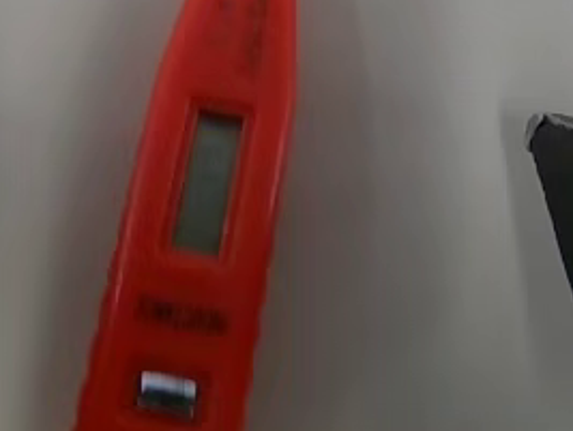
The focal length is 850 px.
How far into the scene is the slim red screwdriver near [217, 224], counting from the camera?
around 93 mm
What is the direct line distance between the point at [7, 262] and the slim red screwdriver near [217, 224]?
around 26 mm
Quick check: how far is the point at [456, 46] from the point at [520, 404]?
around 46 mm
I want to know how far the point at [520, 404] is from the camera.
around 106 mm
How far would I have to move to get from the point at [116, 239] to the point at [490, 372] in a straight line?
around 47 mm
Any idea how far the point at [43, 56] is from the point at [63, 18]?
around 6 mm
